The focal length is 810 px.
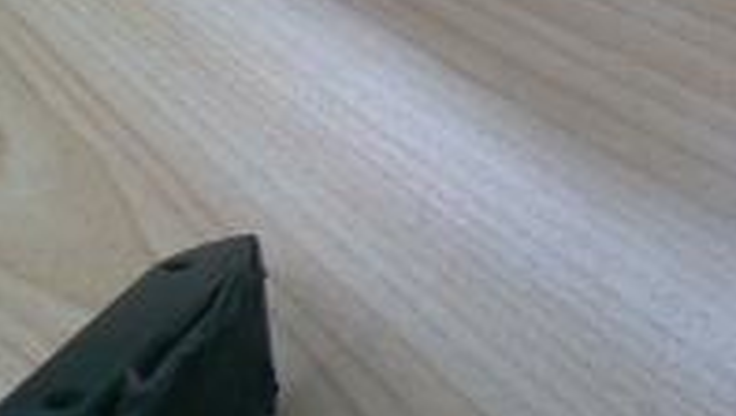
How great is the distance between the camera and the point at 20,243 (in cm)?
12.3

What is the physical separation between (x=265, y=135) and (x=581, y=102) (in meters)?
0.05

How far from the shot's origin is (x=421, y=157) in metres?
0.12

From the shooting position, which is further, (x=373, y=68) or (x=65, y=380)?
(x=373, y=68)

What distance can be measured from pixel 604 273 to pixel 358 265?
1.33 inches

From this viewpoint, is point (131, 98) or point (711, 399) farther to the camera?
point (131, 98)

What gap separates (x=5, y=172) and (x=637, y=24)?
9.9cm

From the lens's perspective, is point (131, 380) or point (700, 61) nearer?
point (131, 380)

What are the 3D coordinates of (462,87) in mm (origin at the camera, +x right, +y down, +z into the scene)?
(15, -19, 125)

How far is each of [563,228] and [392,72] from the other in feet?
0.12

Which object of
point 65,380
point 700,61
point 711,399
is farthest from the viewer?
point 700,61

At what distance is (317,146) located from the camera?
12.4cm

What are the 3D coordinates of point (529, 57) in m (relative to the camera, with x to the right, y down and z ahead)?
(0.026, -0.024, 0.126)

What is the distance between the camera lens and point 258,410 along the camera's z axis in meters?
0.10

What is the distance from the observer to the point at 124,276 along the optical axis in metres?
0.12

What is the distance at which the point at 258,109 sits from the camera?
0.422 feet

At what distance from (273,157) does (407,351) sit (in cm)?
3.7

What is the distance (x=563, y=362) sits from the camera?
101 mm

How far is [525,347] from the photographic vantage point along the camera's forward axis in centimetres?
10.3

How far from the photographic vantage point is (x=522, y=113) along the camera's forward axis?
121 millimetres

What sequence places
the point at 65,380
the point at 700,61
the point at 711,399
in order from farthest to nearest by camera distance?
1. the point at 700,61
2. the point at 711,399
3. the point at 65,380

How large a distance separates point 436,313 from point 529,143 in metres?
0.03

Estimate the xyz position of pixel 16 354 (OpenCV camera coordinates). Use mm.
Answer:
(-45, 19, 114)
